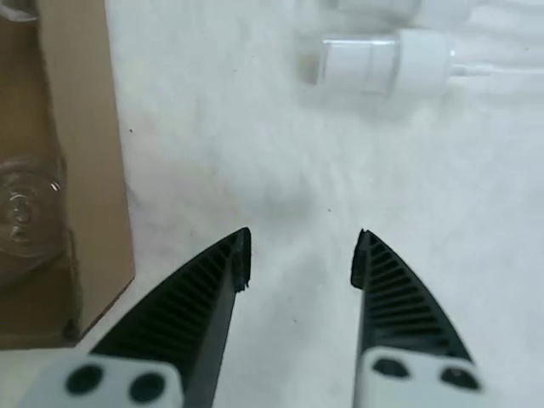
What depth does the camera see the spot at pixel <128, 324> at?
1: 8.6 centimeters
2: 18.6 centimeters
1
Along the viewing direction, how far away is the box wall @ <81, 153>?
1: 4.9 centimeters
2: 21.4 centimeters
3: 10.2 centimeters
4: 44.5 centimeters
3
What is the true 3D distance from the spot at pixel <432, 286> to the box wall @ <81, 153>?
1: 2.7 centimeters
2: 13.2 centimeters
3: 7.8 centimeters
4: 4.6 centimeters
2
